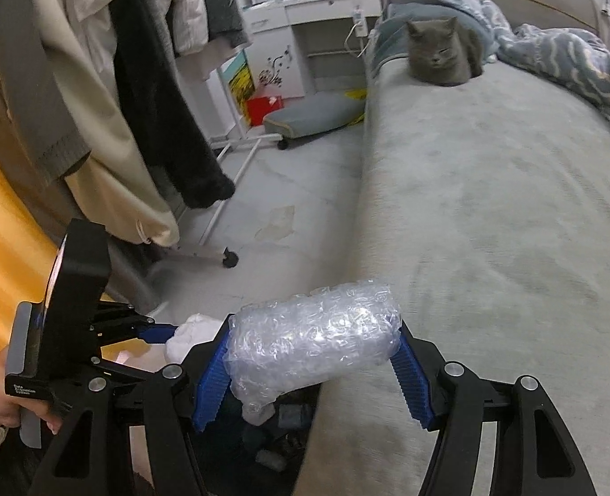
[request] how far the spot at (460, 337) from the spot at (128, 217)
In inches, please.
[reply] about 22.2 inches
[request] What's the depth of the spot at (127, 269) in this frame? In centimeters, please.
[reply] about 62.7 centimeters
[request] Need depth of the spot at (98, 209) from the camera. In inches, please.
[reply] about 17.5 inches
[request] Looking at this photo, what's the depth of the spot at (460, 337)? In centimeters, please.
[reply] about 14.9 centimeters
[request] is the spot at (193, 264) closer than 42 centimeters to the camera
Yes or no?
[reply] no
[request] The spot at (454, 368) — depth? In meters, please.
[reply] about 0.070 meters
